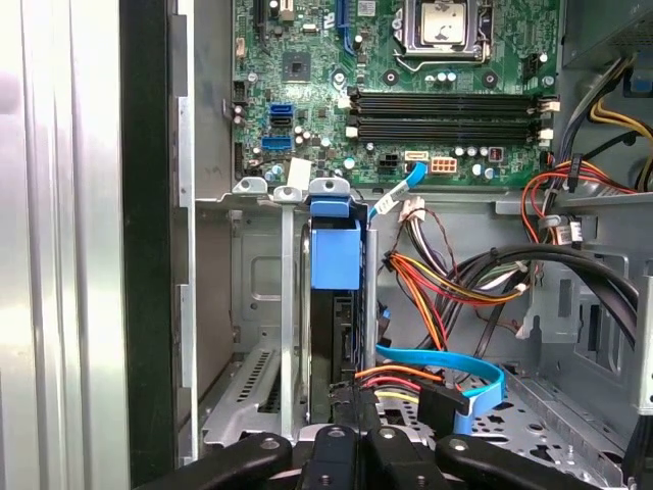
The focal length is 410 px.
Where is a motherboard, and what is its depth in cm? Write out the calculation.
Location: (363, 89)
Edge pixels: (232, 93), (555, 93)
Size in pixels = 555 - 232 = 323 px
Actual size ≈ 24.7 cm
Distance from the camera = focal length * actual size / size in pixels = 410 * 24.7 / 323 = 31.4 cm
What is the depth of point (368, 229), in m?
0.188
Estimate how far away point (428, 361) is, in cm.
22.1
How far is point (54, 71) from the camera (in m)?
0.329
